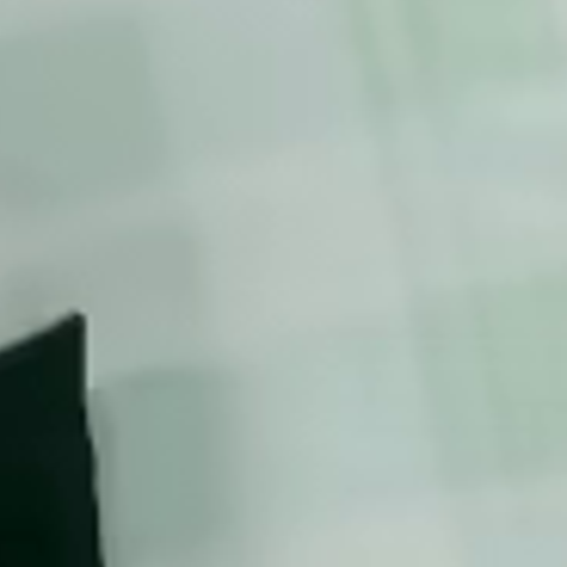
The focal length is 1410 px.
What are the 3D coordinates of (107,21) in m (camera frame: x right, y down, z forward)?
(-0.039, -0.058, 0.325)

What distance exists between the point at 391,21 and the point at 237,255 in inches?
2.31

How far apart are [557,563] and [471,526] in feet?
0.060

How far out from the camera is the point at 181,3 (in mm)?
322

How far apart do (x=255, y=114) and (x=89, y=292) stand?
0.052 meters

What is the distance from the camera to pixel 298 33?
1.037ft

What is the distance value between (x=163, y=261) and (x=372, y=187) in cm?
4.7

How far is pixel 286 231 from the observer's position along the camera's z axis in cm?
30.7

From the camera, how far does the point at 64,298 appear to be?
0.308 metres

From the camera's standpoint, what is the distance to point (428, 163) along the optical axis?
30.7cm

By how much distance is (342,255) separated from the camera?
0.303 meters

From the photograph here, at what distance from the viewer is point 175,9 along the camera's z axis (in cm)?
32.2

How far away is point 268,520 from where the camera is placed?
290 millimetres

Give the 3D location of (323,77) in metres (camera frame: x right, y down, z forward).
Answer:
(0.008, -0.043, 0.313)

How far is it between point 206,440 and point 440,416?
49mm

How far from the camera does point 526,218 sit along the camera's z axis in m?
0.302

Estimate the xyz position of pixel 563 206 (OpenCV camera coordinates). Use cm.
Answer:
(5.7, -1.5, 30.3)

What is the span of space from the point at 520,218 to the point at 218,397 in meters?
0.072
